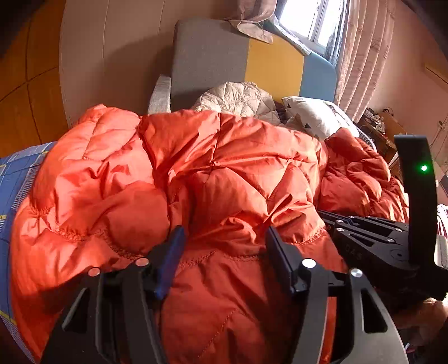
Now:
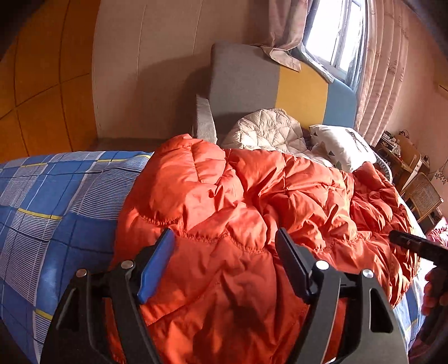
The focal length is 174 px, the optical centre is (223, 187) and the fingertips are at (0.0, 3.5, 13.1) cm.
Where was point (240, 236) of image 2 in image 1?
[117, 232]
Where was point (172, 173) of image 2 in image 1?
[58, 151]
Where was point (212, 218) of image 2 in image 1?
[91, 206]
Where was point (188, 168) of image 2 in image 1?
[78, 143]
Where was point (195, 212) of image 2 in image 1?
[69, 198]
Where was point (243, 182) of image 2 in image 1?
[151, 156]
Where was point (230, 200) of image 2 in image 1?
[121, 181]
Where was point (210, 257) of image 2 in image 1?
[70, 261]
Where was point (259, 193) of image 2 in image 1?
[171, 170]
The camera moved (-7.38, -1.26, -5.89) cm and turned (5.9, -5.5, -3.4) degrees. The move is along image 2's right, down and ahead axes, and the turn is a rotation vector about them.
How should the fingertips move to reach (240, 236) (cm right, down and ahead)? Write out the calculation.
Same point in image 1: (117, 232)
Lens distortion: too large to triangulate
Depth by eye ≈ 15.0 cm
Right of the camera = (x - centre x) × depth / focal length = (240 - 223) × 15.0 / 174 = 1.5 cm
Down from the camera = (y - centre y) × depth / focal length = (236 - 187) × 15.0 / 174 = 4.2 cm
From the fingertips = (right, down, depth) - fingertips = (1.5, 4.2, 15.0) - (0.0, 3.5, 13.1) = (1.5, 0.7, 1.9) cm
Between the fingers? no
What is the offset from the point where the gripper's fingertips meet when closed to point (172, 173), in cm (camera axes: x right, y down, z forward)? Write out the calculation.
Same point in image 1: (58, 151)
Lens distortion: too large to triangulate
Depth by eye ≈ 16.5 cm
Right of the camera ≈ -5.1 cm
Down from the camera ≈ -1.4 cm
From the fingertips = (right, down, depth) - fingertips = (-5.1, -1.4, 16.5) - (0.0, 3.5, 13.1) = (-5.1, -4.9, 3.4) cm
Between the fingers? no
